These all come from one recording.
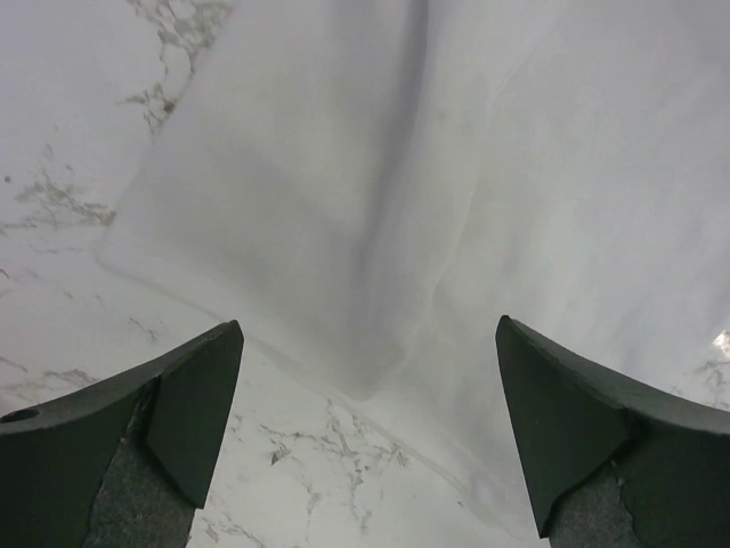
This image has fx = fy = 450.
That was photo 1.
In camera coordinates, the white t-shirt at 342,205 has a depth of 22.0 centimeters.
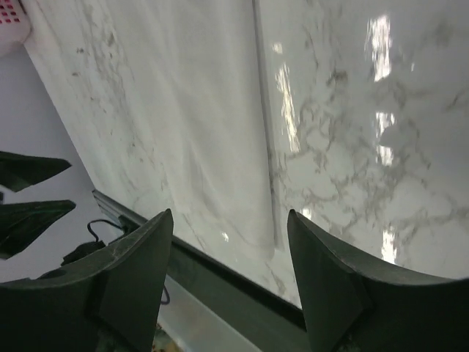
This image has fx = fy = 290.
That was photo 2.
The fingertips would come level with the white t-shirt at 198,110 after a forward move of 14.0 centimeters.
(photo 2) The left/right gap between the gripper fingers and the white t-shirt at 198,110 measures 3.0 centimeters to the left.
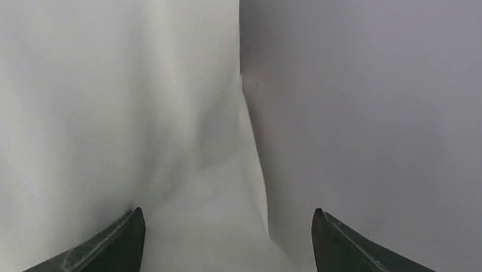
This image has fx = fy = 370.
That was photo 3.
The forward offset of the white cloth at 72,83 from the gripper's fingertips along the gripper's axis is 3.3 centimeters.
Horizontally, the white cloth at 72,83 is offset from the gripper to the left.
